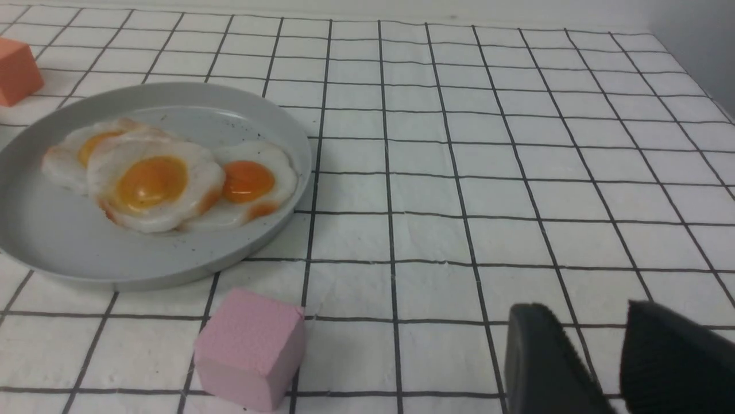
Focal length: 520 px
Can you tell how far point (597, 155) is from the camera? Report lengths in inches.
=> 14.9
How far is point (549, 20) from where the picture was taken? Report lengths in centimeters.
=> 53.0
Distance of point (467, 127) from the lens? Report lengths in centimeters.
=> 39.5
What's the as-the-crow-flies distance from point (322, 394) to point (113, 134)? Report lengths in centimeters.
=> 23.1
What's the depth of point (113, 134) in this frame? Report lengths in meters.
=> 0.348
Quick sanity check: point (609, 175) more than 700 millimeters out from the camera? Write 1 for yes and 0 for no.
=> 0
